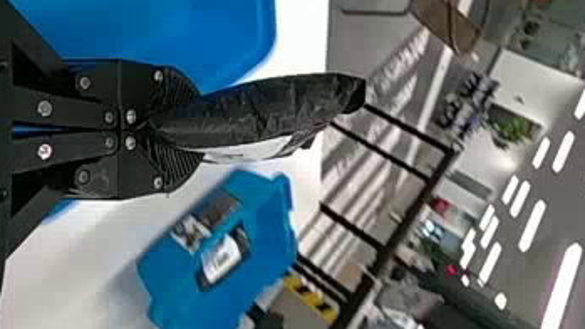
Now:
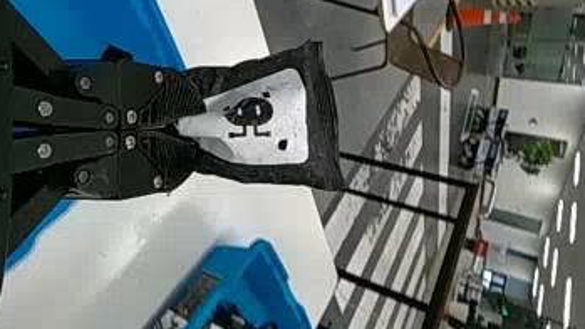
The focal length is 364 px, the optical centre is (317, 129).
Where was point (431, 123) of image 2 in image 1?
[425, 77]
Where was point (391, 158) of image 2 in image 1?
[379, 103]
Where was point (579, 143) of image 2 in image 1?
[551, 130]
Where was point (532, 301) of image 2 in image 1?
[458, 254]
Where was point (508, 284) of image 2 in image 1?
[446, 237]
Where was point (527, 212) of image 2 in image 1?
[482, 180]
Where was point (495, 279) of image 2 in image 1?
[436, 230]
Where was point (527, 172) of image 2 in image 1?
[496, 145]
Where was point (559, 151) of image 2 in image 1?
[529, 132]
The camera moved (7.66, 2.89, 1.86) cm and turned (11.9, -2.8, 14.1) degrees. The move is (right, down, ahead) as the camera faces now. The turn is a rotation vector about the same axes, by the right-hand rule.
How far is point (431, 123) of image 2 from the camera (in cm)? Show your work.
Same point in image 1: (425, 77)
Lens distortion: small
With the camera's turn undone = (425, 77) rotated by (-11.9, 2.8, -14.1) degrees = (436, 125)
Disparity in x = 436 - 431 = 5 px, too small to triangulate
Depth by eye ≈ 486.4 cm
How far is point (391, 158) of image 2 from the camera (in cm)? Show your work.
Same point in image 1: (379, 103)
Lens distortion: small
With the camera's turn undone = (379, 103) rotated by (-11.9, 2.8, -14.1) degrees = (399, 162)
Disparity in x = 399 - 391 = 8 px, too small to triangulate
Depth by eye ≈ 360.2 cm
